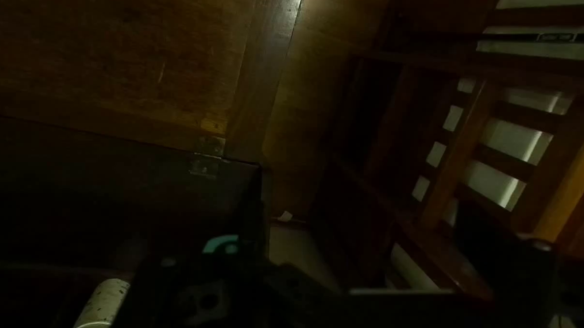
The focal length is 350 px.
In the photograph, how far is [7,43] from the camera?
1.445ft

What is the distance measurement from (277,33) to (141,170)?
0.288 metres

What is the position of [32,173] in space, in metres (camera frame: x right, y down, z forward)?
(-0.362, 0.013, 0.499)

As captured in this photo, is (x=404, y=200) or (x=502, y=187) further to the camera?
(x=404, y=200)

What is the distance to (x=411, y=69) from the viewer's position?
1056 mm

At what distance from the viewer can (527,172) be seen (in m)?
0.715

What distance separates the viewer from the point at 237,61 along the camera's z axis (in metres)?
0.520

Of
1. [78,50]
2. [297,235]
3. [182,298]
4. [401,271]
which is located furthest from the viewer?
[297,235]

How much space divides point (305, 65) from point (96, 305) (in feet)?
3.275

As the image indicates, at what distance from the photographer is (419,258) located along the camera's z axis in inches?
36.92

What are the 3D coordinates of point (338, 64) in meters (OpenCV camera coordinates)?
(0.169, -0.363, 1.292)

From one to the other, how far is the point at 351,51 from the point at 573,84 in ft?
2.524

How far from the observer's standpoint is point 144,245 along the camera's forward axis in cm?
58.0

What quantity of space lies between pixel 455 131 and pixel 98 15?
762mm

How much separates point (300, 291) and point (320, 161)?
1.354 metres

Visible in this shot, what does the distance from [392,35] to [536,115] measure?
0.638 m

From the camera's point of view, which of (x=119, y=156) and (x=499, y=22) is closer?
(x=119, y=156)

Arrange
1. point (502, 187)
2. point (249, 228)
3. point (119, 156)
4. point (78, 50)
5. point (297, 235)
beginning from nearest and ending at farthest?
point (249, 228) → point (78, 50) → point (119, 156) → point (502, 187) → point (297, 235)

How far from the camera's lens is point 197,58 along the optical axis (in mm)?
504

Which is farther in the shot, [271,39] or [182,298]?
[271,39]

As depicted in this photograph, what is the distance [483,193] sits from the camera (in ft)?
2.657

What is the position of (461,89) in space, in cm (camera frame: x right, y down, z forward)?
(44.0, -19.2, 91.7)

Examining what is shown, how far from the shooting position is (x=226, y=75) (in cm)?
52.4
